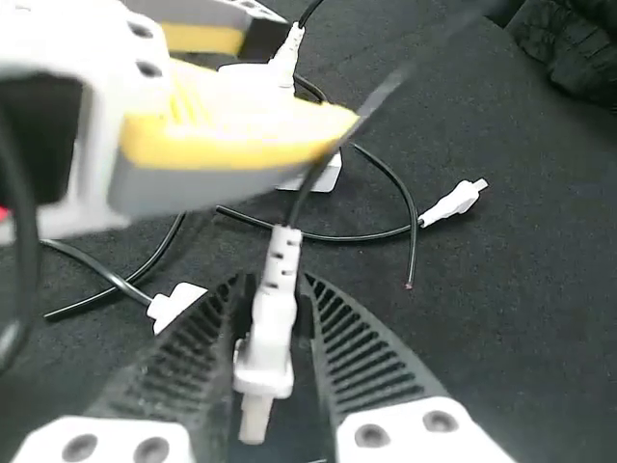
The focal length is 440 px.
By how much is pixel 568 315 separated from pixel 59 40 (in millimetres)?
290

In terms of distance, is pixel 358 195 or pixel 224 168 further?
pixel 358 195

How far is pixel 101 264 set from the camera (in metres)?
0.227

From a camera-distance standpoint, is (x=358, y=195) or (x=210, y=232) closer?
(x=210, y=232)

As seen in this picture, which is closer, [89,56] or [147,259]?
[89,56]

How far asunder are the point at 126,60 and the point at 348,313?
74 millimetres

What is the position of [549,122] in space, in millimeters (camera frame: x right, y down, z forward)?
(201, -83, 359)

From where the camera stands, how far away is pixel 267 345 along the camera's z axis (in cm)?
11.4

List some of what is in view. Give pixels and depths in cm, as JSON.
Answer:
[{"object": "white two-prong plug", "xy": [261, 339], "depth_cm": 11.4}]

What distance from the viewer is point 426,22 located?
408mm

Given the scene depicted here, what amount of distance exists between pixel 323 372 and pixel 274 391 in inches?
1.10

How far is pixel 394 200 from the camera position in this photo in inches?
11.33

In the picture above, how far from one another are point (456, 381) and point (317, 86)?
0.226 m

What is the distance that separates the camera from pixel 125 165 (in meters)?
0.077

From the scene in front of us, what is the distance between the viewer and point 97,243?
0.774 feet

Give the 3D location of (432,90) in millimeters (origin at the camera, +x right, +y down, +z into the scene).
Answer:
(105, -110, 357)

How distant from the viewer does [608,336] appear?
260mm

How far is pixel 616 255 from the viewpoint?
0.296 m
